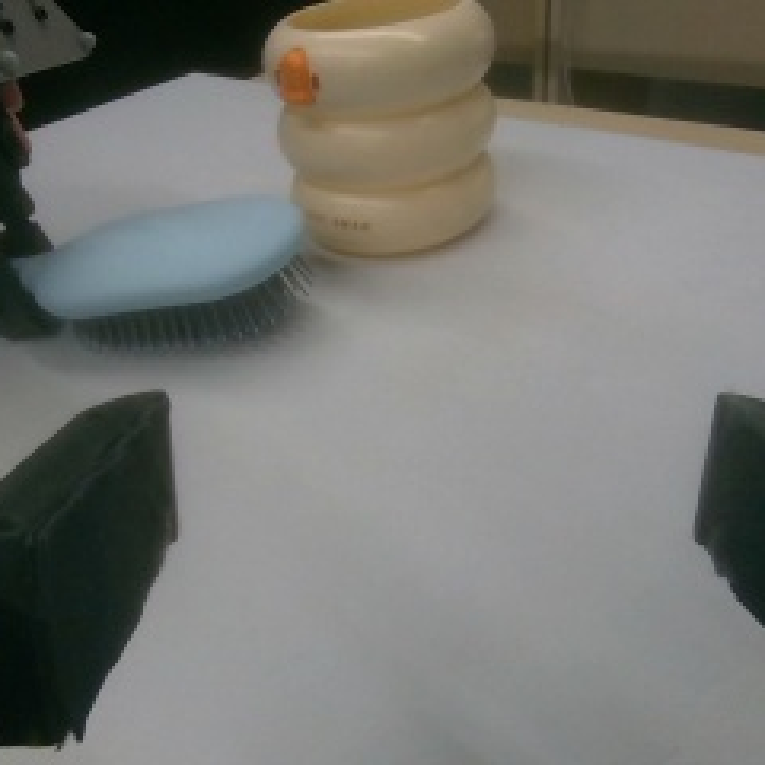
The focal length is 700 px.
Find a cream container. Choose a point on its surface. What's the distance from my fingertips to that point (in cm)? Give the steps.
Where the fingertips would meet: at (429, 423), depth ~ 11.2 cm
Cream container: at (374, 62), depth ~ 27.3 cm
Forward = object depth - fingertip depth = 27.3 - 11.2 = 16.1 cm
Right of the fingertips ~ -0.9 cm
Down from the fingertips ~ -13.3 cm
Total distance = sqrt(forward**2 + right**2 + down**2) = sqrt(16.1**2 + (-0.9)**2 + (-13.3)**2) = 20.9 cm
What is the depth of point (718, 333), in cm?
26.2
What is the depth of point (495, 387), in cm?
25.0
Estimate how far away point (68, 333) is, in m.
0.31
